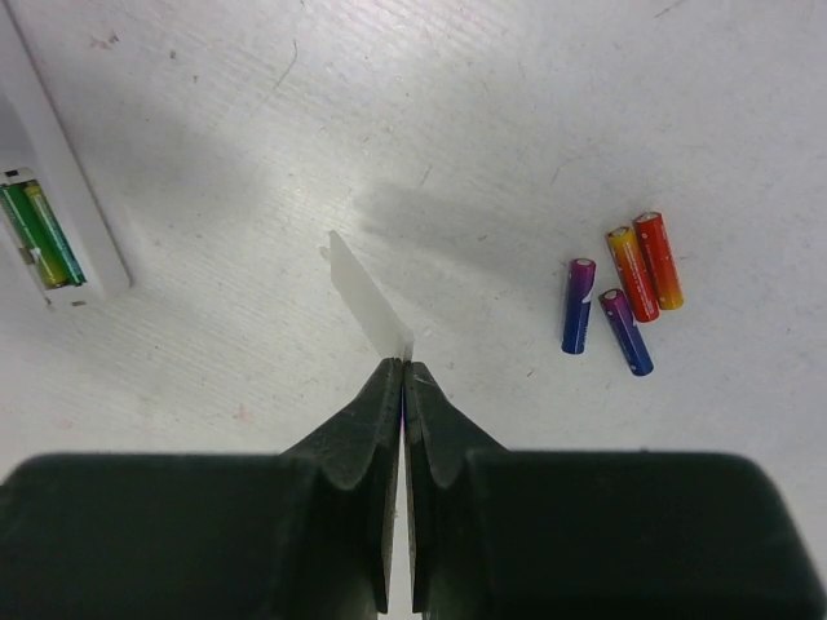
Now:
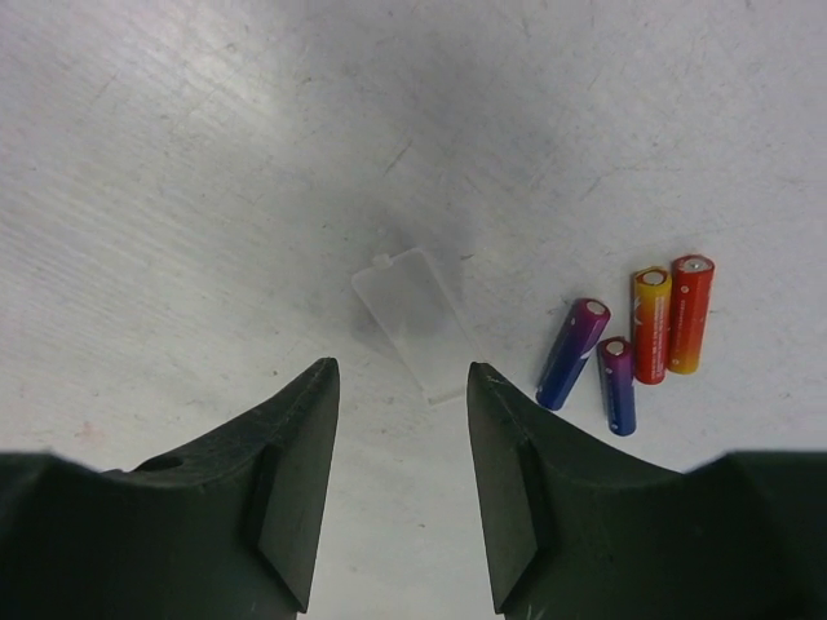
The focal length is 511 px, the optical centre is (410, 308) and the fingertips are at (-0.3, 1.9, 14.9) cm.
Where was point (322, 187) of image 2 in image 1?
[382, 204]
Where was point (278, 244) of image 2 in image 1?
[361, 247]
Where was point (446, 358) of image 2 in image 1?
[484, 324]
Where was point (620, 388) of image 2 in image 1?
[626, 329]
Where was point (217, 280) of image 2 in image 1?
[323, 278]
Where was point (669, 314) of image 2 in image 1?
[642, 258]
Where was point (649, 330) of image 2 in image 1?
[628, 272]
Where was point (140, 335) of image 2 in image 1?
[276, 326]
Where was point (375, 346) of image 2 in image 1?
[433, 318]
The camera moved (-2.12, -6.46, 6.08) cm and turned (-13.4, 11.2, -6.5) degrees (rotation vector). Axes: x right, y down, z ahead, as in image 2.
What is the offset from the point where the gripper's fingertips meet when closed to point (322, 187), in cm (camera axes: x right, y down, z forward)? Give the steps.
In image 1: (382, 204)
Lens distortion: small
Corrected for the turn = (382, 204) rotated by (13.4, -11.2, 6.5) degrees = (293, 56)
Disparity in y = 56 - 187 = -131 px
Pixels from centre = 56 - 308 = -252 px
Depth = (focal length * move down - pixels from centre * move ahead) / disparity = (511 * (-6.46) - (-252) * 6.08) / (-131) = (-3301.06 - (-1532.16)) / (-131) = -1768.9 / (-131) = 13.5 cm
Right of the camera = (x - centre x) * depth / focal length = (322 - 410) * 13.5 / 511 = -2.3 cm
Down from the camera = (y - centre y) * depth / focal length = (187 - 308) * 13.5 / 511 = -3.2 cm
Offset = (right, down, depth) - fingertips = (-2.3, -3.2, 13.5) - (-0.3, 1.9, 14.9) = (-2.0, -5.1, -1.4) cm
Between the fingers? no
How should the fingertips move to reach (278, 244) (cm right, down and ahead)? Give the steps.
In image 1: (361, 247)
Lens distortion: small
Corrected for the turn = (361, 247) rotated by (13.4, -11.2, 6.5) degrees = (266, 103)
Disparity in y = 103 - 244 = -141 px
Pixels from centre = 103 - 308 = -205 px
Depth = (focal length * move down - pixels from centre * move ahead) / disparity = (511 * (-6.46) - (-205) * 6.08) / (-141) = (-3301.06 - (-1246.4)) / (-141) = -2054.66 / (-141) = 14.6 cm
Right of the camera = (x - centre x) * depth / focal length = (278 - 410) * 14.6 / 511 = -3.8 cm
Down from the camera = (y - centre y) * depth / focal length = (244 - 308) * 14.6 / 511 = -1.8 cm
Offset = (right, down, depth) - fingertips = (-3.8, -1.8, 14.6) - (-0.3, 1.9, 14.9) = (-3.5, -3.7, -0.3) cm
Between the fingers? no
